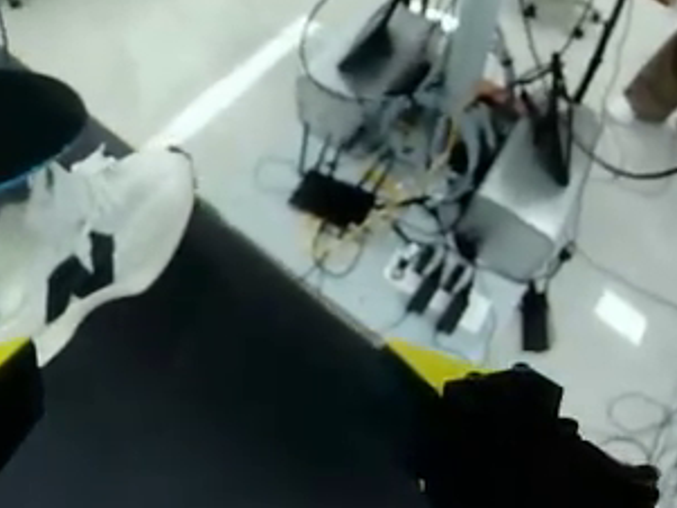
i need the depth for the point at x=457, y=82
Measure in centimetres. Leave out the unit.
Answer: 101.3
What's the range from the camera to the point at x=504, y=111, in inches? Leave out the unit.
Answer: 46.3
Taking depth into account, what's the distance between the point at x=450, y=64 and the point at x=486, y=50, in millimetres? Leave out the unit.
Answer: 96
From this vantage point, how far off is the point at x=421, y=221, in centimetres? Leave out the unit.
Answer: 119.7
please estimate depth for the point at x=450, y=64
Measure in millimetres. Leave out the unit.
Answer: 997
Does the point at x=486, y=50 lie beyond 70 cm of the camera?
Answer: yes
